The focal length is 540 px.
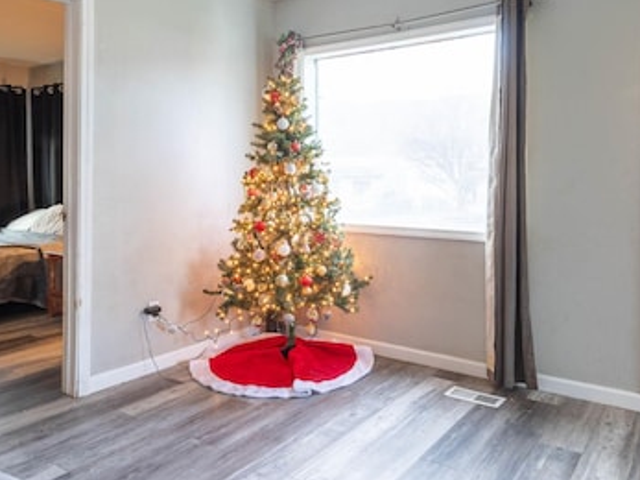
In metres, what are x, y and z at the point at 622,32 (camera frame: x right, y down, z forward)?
(1.55, -1.06, 2.55)

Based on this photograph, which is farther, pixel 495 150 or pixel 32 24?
pixel 32 24

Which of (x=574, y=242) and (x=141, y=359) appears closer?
(x=574, y=242)

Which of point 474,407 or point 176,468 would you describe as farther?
point 474,407

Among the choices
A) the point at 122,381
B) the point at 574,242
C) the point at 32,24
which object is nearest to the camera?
the point at 574,242

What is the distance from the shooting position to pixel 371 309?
3.73 metres

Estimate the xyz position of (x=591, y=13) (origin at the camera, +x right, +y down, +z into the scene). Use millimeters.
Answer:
(1431, -1190, 2636)

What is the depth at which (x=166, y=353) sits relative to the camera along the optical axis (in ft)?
11.7

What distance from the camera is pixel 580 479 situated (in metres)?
2.18

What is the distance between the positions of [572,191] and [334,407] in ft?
5.59

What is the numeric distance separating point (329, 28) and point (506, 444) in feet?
9.22

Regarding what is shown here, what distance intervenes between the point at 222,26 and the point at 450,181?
188 cm

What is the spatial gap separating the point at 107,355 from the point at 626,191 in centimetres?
297

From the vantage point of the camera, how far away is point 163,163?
3.43 meters

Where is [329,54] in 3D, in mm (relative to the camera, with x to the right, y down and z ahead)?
(75, -1341, 3789)

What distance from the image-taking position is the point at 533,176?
2.91 meters

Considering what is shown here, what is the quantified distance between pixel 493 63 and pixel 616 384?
1.88m

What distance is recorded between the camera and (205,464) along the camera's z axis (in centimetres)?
241

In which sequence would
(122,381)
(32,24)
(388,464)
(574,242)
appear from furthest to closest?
(32,24)
(122,381)
(574,242)
(388,464)

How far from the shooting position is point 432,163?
11.3 ft

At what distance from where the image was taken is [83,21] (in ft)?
9.62

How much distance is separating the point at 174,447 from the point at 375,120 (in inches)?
90.8

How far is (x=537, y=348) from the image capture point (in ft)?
9.89
